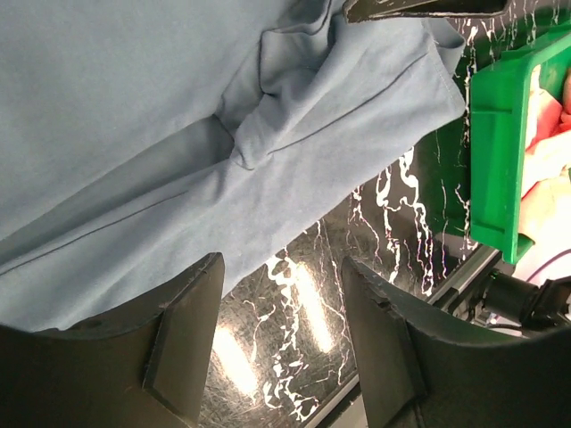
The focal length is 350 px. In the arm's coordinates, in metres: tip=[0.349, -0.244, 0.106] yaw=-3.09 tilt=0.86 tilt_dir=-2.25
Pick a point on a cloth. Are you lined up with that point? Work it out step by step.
Cloth: at (175, 131)
Going straight down, the gripper lands at: (197, 217)
Error right in the image ≈ -0.011 m
Error up in the image ≈ 0.053 m
Image right, in the arm's axes = (cos(yaw), sin(yaw)) = (cos(-3.09), sin(-3.09)) = (-0.999, -0.052)
Image up, in the arm's axes = (-sin(yaw), cos(yaw)) = (0.052, -0.999)
Move = error right * image right + error up * image up = -0.011 * (-0.999, -0.052) + 0.053 * (0.052, -0.999) = (0.014, -0.052) m
Goal = tip + move = (0.349, -0.244) + (0.014, -0.052) = (0.363, -0.296) m
Length of the move = sqrt(0.014^2 + (-0.052)^2) = 0.054 m
Lined up (within 0.02 m)? 0.054 >= 0.02, so no
